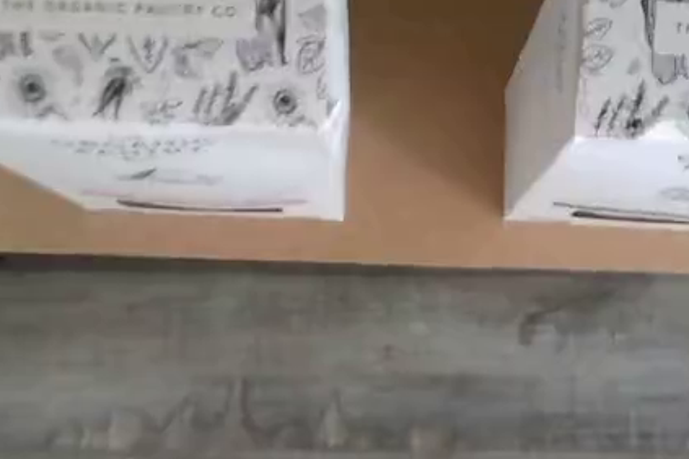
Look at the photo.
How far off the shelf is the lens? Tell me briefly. It's 0.460 metres up.
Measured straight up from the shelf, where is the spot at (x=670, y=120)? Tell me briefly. It's 0.184 metres up.
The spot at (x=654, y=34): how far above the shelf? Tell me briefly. Its height is 0.187 metres.
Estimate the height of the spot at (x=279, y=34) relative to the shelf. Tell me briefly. Its height is 0.186 metres.
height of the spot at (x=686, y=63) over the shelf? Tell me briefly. Its height is 0.186 metres.
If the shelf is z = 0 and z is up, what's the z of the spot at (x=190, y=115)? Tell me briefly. It's 0.183 metres up.
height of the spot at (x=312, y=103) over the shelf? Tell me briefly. Its height is 0.184 metres.
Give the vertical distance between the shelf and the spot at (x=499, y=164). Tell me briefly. Its height is 0.000 metres.
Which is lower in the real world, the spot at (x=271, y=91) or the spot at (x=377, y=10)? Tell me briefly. It's the spot at (x=377, y=10).
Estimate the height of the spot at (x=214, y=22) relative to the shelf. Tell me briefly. Its height is 0.186 metres.
